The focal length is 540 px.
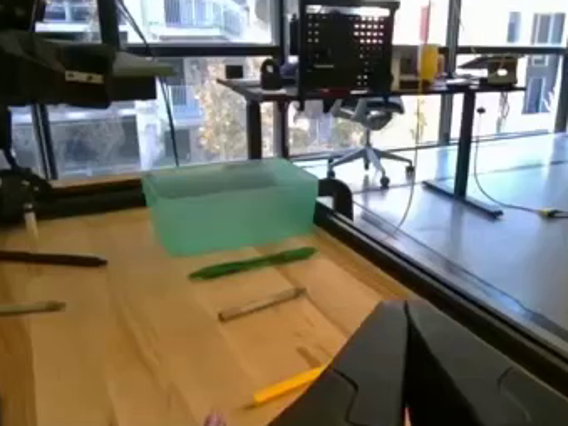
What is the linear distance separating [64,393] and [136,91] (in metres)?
0.839

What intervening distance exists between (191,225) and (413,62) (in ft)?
8.552

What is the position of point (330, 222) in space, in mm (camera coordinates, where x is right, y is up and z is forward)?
(59, -11, 652)

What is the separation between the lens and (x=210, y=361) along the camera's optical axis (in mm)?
412

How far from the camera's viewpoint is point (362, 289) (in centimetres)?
51.1

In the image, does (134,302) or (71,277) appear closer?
(134,302)

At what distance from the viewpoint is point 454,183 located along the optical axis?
141.28 inches

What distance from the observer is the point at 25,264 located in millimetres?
585

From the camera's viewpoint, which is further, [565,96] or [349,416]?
[565,96]

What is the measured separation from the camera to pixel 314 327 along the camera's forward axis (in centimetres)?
45.0

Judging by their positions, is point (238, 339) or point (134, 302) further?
point (134, 302)

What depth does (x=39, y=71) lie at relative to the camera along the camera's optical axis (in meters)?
0.561

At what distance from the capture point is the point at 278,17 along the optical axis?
3.864 meters

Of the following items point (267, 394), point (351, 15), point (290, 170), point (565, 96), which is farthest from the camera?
point (565, 96)

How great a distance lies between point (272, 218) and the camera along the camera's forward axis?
62.4cm

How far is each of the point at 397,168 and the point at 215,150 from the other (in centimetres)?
135.6

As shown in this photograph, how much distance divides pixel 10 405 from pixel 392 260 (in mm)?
344

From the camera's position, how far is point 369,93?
8.513 feet

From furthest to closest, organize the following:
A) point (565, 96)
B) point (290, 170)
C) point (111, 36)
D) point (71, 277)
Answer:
point (565, 96) → point (111, 36) → point (290, 170) → point (71, 277)

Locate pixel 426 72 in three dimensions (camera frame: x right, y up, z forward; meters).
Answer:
(0.794, 0.776, 2.944)

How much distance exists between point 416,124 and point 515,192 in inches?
38.09

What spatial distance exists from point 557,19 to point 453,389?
5951mm

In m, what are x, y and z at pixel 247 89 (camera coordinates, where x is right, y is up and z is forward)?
(-0.163, 0.582, 2.626)
